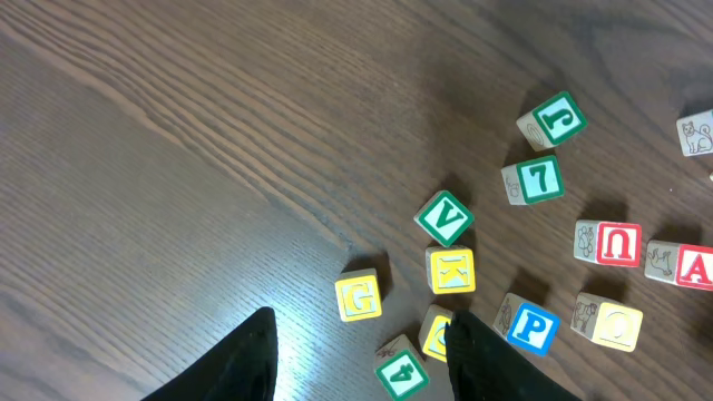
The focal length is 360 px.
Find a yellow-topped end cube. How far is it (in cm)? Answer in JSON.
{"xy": [617, 328], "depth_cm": 25.1}
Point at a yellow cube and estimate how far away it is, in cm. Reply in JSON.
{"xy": [358, 285], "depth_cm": 26.0}
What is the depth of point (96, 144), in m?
0.303
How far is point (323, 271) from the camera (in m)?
0.292
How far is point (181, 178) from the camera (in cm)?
29.9
